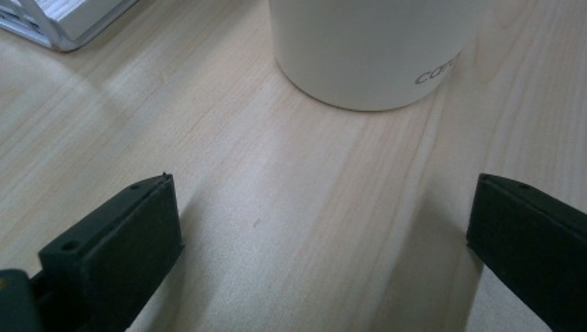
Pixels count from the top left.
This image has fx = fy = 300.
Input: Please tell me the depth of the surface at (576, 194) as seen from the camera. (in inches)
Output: 4.1 inches
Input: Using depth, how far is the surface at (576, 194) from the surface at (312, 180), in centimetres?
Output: 9.3 centimetres
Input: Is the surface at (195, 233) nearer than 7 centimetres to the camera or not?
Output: no
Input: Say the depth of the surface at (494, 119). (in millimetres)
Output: 118 millimetres
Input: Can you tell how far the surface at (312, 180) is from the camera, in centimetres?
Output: 10.6 centimetres
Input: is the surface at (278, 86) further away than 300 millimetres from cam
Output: no
